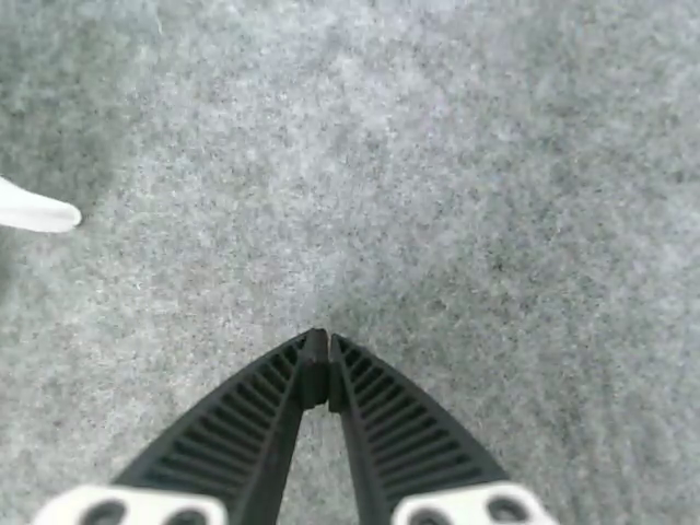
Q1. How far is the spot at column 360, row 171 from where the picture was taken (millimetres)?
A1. 142 mm.

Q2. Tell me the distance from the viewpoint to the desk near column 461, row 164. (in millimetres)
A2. 141 mm.

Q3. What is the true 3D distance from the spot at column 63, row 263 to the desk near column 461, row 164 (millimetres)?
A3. 118 mm.

